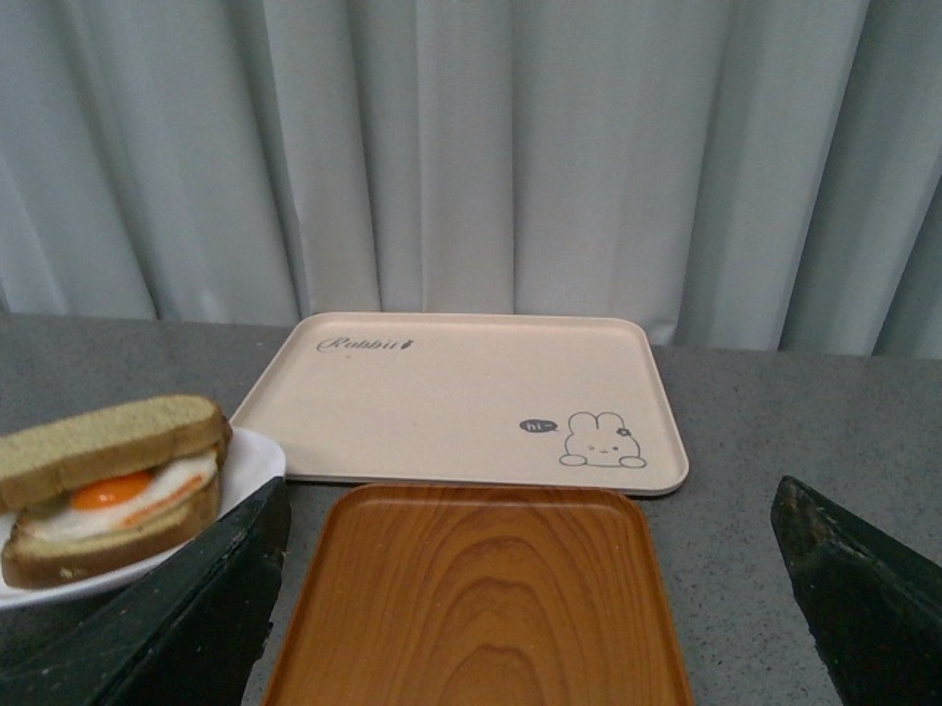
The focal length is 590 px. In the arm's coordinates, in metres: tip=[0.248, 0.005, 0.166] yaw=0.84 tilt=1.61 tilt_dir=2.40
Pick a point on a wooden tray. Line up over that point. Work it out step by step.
Wooden tray: at (471, 603)
Where the gripper would land: below the picture
Error right in the picture ≈ -0.014 m
Error up in the picture ≈ 0.167 m
Picture right, in the arm's axes = (cos(yaw), sin(yaw)) = (cos(0.84), sin(0.84)) = (0.667, 0.745)
Picture up, in the arm's axes = (-sin(yaw), cos(yaw)) = (-0.745, 0.667)
Move = error right * picture right + error up * picture up = -0.014 * (0.667, 0.745) + 0.167 * (-0.745, 0.667) = (-0.134, 0.101) m
New position = tip + move = (0.248, 0.005) + (-0.134, 0.101) = (0.114, 0.106) m
Distance to move = sqrt((-0.134)^2 + 0.101^2) = 0.168 m
Lined up already (within 0.02 m)? 0.168 >= 0.02, so no
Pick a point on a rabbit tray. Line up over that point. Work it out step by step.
Rabbit tray: at (455, 399)
Where the gripper would land: below the picture
Error right in the picture ≈ -0.029 m
Error up in the picture ≈ 0.385 m
Picture right, in the arm's axes = (cos(yaw), sin(yaw)) = (cos(0.84), sin(0.84)) = (0.667, 0.745)
Picture up, in the arm's axes = (-sin(yaw), cos(yaw)) = (-0.745, 0.667)
Move = error right * picture right + error up * picture up = -0.029 * (0.667, 0.745) + 0.385 * (-0.745, 0.667) = (-0.306, 0.235) m
New position = tip + move = (0.248, 0.005) + (-0.306, 0.235) = (-0.058, 0.240) m
Distance to move = sqrt((-0.306)^2 + 0.235^2) = 0.386 m
Lined up already (within 0.02 m)? 0.386 >= 0.02, so no
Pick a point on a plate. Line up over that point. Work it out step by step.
Plate: at (262, 455)
Where the gripper would land: below the picture
Error right in the picture ≈ -0.164 m
Error up in the picture ≈ 0.264 m
Picture right, in the arm's axes = (cos(yaw), sin(yaw)) = (cos(0.84), sin(0.84)) = (0.667, 0.745)
Picture up, in the arm's axes = (-sin(yaw), cos(yaw)) = (-0.745, 0.667)
Move = error right * picture right + error up * picture up = -0.164 * (0.667, 0.745) + 0.264 * (-0.745, 0.667) = (-0.306, 0.054) m
New position = tip + move = (0.248, 0.005) + (-0.306, 0.054) = (-0.058, 0.059) m
Distance to move = sqrt((-0.306)^2 + 0.054^2) = 0.311 m
Lined up already (within 0.02 m)? 0.311 >= 0.02, so no
